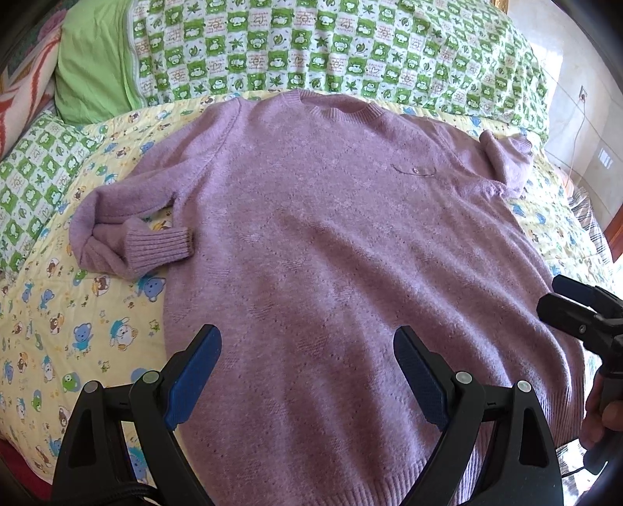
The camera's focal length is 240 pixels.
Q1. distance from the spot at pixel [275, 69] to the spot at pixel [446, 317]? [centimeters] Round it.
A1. 49 cm

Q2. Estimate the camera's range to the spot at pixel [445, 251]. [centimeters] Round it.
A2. 23 cm

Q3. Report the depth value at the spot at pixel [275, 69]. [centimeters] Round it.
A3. 35 cm

